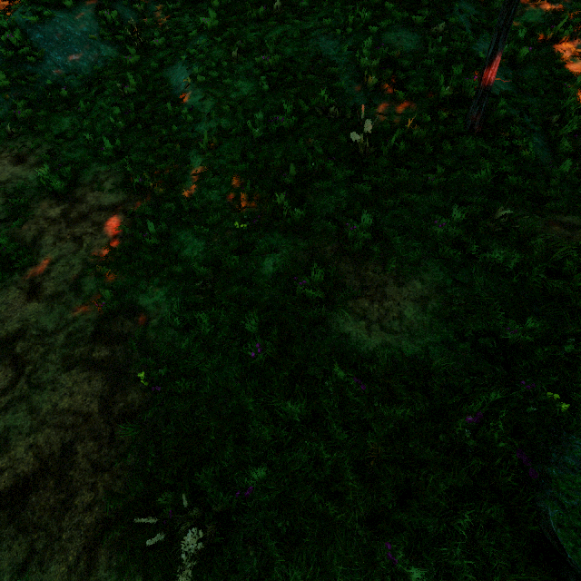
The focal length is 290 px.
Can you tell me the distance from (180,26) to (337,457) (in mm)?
12322

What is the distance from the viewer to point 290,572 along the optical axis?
8.60 feet

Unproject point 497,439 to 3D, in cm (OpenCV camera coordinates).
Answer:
(198, 142, 277)

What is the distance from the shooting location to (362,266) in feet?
13.2

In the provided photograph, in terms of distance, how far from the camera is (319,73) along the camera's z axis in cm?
652

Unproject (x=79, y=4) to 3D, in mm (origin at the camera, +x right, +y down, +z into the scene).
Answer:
(-6664, -9014, 9172)

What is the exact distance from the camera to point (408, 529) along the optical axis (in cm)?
257

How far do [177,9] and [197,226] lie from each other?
9.69 metres

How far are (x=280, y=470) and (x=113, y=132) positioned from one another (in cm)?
831

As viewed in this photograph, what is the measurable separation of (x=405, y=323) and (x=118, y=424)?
12.3ft

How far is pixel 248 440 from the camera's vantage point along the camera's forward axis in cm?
321

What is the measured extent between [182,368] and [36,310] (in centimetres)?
280

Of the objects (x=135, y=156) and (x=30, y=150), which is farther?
(x=30, y=150)

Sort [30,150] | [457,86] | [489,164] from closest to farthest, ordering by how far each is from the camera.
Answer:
[489,164]
[457,86]
[30,150]

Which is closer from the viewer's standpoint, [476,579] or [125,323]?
[476,579]

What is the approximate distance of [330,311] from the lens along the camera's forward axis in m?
3.73

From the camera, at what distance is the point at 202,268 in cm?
436

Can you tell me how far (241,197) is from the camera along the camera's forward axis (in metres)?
4.93

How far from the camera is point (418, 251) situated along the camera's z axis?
12.7 ft

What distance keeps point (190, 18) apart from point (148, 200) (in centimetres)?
769

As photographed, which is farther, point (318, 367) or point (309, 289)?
point (309, 289)

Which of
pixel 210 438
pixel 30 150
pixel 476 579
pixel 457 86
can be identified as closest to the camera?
pixel 476 579

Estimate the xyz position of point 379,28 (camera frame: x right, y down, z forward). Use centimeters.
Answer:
(195, -577, 640)
